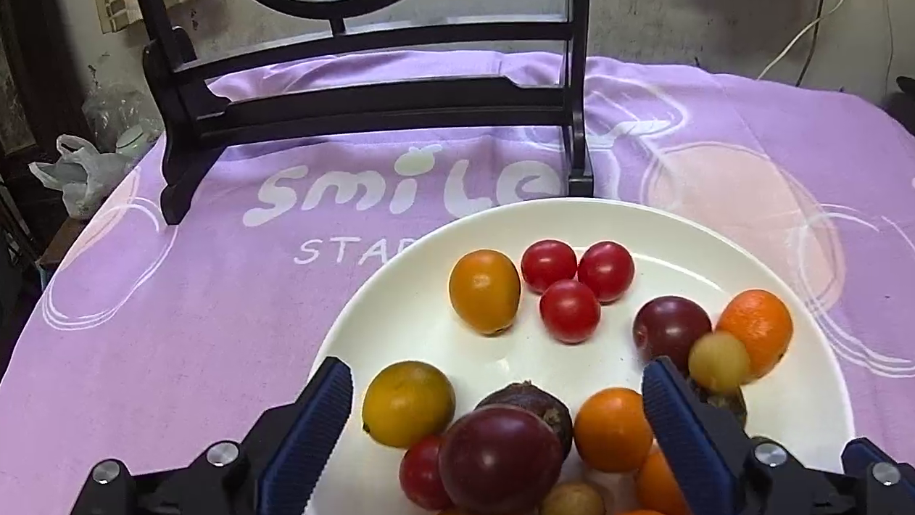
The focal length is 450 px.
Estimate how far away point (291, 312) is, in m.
0.244
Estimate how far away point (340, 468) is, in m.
0.167
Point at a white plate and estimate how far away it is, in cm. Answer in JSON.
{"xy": [403, 313], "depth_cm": 22.7}
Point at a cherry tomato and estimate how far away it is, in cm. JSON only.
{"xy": [568, 307], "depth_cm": 21.3}
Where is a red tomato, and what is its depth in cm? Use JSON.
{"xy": [605, 267], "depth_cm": 23.1}
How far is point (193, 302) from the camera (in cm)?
24.9
